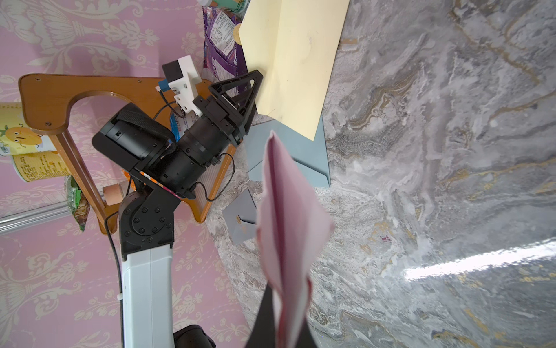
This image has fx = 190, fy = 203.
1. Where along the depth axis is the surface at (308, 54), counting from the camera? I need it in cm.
about 26.7 cm
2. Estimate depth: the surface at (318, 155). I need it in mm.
about 296 mm
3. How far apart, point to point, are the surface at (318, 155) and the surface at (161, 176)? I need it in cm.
about 22.6 cm
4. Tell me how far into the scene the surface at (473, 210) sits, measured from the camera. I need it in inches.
about 7.0 in
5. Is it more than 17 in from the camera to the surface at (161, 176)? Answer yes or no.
no
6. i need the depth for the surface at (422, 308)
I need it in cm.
about 23.4 cm
